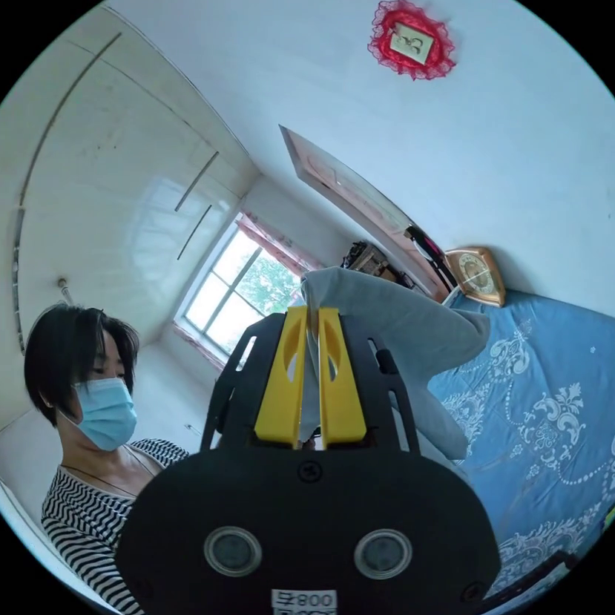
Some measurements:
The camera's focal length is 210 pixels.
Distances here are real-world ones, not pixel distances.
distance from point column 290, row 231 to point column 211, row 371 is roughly two hundred ninety-eight centimetres
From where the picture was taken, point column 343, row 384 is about seven centimetres away.
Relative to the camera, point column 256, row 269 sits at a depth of three hundred sixty centimetres.
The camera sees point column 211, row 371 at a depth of three hundred seventy-three centimetres.
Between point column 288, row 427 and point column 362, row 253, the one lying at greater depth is point column 362, row 253.
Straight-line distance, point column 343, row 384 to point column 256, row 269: three hundred seventy-one centimetres.
